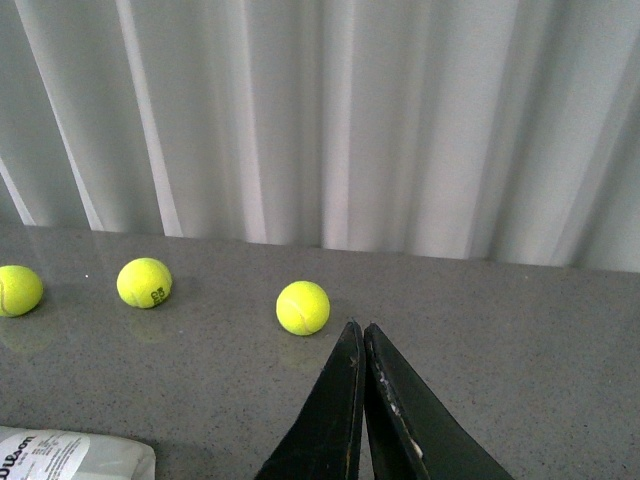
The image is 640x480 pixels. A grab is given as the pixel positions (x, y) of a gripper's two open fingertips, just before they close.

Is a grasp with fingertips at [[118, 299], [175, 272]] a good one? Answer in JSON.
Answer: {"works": true}

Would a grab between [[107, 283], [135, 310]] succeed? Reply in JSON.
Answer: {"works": false, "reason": "slips"}

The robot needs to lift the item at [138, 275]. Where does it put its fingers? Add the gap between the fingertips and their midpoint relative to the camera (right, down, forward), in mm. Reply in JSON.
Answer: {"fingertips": [[112, 295], [173, 270]], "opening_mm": 89, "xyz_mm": [-247, 52, 559]}

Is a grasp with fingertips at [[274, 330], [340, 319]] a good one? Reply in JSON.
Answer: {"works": false, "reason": "slips"}

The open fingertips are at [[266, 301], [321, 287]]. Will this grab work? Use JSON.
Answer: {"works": false, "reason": "slips"}

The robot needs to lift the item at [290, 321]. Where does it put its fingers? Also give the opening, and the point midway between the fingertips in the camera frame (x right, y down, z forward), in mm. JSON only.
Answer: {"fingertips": [[273, 317], [332, 303]], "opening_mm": 81, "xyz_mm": [-21, 84, 512]}

